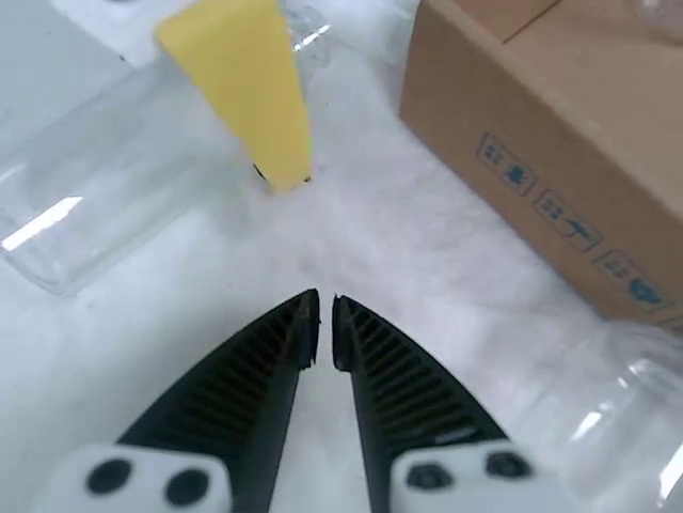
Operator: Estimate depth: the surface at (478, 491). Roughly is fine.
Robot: About 7 cm
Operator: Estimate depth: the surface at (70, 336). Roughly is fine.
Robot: About 15 cm
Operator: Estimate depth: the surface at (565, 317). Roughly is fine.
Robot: About 16 cm
